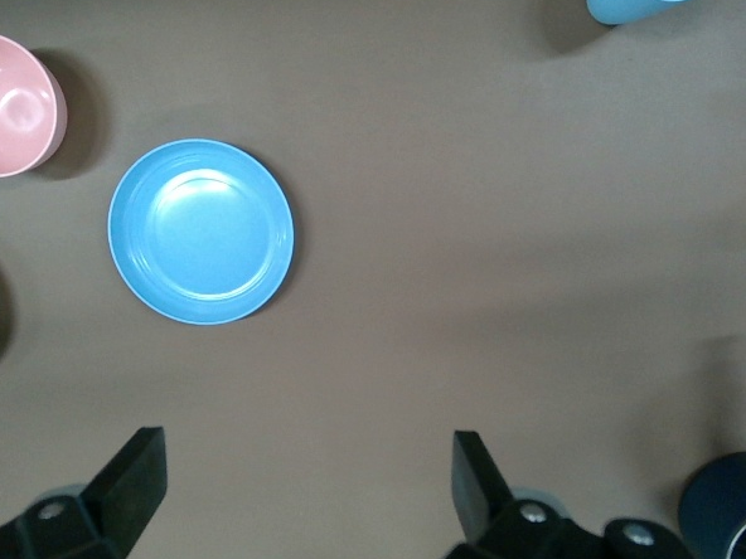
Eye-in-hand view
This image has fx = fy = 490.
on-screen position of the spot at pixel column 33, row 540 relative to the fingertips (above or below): Below.
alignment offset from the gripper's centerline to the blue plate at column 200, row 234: Left: 5.7 inches; up: 1.9 inches.
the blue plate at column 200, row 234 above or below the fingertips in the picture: Above.
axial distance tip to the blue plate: 15.0 inches.
